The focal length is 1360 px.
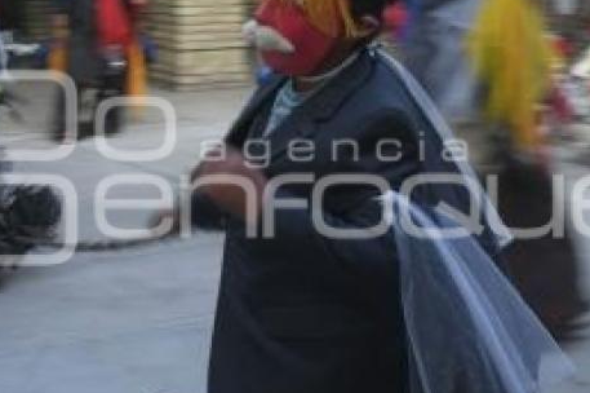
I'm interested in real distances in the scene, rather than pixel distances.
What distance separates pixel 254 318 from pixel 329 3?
1.88 ft

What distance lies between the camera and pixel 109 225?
705 cm

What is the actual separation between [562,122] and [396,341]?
5547 mm

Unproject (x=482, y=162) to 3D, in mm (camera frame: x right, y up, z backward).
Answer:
(653, 120, -4784)

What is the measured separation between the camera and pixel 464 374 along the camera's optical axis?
2253 millimetres

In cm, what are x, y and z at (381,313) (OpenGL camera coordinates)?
(15, -20, -238)

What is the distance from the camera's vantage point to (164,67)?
11820 millimetres

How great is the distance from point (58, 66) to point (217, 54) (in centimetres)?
255

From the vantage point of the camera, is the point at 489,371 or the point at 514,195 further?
the point at 514,195

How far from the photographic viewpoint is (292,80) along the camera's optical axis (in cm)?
252

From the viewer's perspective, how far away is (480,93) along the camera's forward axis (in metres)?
4.73

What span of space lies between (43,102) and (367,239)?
8.99 m

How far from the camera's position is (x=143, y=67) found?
34.2 ft

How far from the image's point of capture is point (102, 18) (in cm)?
928

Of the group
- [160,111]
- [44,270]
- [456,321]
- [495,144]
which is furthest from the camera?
[160,111]

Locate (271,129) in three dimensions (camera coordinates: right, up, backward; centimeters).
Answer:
(-4, 12, -252)

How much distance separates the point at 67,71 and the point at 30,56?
7.56 ft

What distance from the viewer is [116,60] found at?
9.40m

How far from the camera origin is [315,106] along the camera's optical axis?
2.42 meters

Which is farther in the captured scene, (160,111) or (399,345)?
(160,111)

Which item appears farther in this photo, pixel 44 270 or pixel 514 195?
pixel 44 270

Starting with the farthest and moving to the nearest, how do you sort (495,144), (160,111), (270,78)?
(160,111)
(495,144)
(270,78)

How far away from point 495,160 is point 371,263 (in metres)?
2.63
